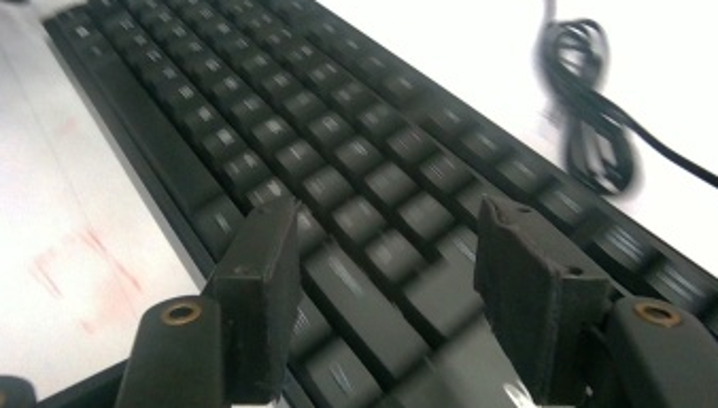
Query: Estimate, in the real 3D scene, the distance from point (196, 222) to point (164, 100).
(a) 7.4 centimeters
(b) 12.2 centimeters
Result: (a) 7.4 centimeters
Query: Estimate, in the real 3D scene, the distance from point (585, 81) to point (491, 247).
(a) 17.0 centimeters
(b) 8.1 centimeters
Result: (a) 17.0 centimeters
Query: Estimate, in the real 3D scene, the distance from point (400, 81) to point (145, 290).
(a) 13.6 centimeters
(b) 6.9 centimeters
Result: (a) 13.6 centimeters
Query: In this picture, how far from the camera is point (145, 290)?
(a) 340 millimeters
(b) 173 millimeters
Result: (b) 173 millimeters
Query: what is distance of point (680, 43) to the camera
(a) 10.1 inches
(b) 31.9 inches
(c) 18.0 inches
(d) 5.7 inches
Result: (a) 10.1 inches
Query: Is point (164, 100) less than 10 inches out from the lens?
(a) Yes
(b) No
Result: (a) Yes
